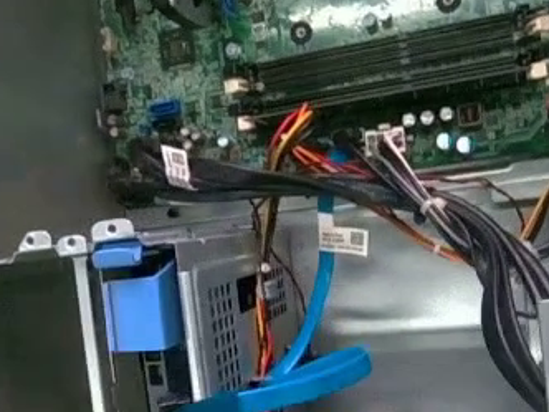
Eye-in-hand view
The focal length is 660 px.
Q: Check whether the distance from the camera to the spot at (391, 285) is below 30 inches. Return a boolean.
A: True
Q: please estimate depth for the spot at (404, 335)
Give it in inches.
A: That's 14.0 inches.
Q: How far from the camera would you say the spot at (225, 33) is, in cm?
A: I'd say 36.8 centimetres.
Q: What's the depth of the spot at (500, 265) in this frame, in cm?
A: That's 25.0 centimetres.
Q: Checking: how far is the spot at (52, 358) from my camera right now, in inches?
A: 11.7 inches from the camera.
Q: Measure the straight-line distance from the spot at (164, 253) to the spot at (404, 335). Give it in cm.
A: Best guess: 16.8 centimetres.
